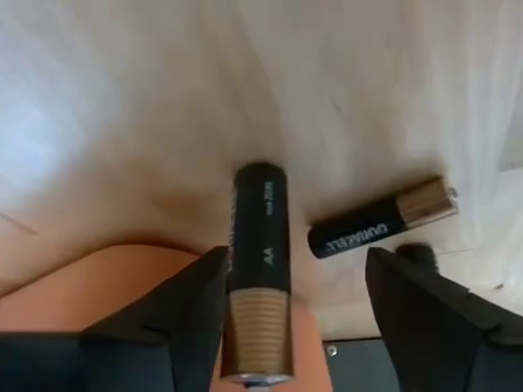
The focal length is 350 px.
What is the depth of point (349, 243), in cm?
10.2
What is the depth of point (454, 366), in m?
0.065
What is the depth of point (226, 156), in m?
0.081
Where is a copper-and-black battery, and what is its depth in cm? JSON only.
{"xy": [257, 346], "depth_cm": 6.5}
